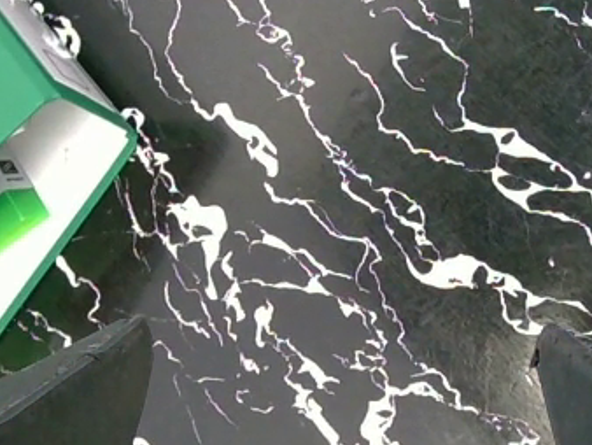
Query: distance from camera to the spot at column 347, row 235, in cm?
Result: 33.1
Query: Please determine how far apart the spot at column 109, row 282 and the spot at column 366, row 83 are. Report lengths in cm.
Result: 19.1
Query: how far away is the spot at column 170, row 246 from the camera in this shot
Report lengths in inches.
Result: 15.1
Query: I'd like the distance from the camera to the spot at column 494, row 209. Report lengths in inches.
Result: 11.7
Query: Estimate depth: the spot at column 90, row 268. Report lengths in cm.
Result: 41.3
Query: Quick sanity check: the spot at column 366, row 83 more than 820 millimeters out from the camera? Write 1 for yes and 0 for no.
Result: 0
